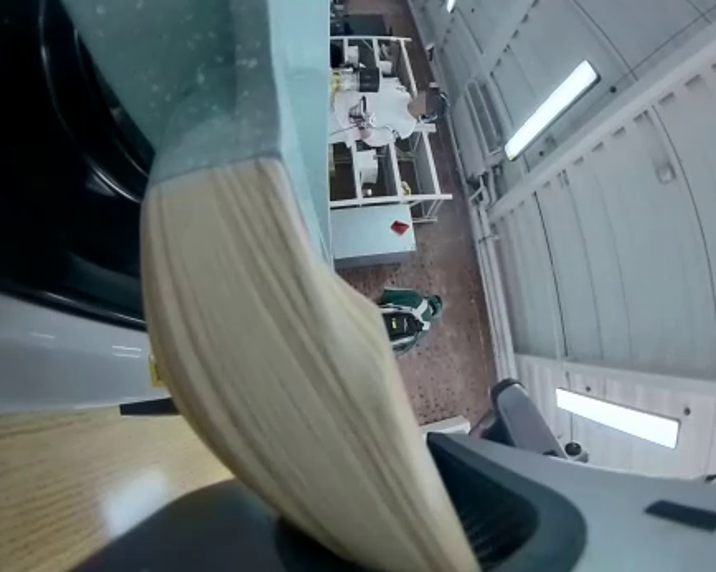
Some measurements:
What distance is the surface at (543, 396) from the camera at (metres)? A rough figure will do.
2.22
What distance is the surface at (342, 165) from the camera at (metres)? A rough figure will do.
3.13
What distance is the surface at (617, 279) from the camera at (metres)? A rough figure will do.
1.33
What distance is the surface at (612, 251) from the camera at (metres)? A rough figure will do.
1.36
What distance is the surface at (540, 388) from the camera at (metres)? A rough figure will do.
2.27
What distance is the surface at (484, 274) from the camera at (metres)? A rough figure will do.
2.96
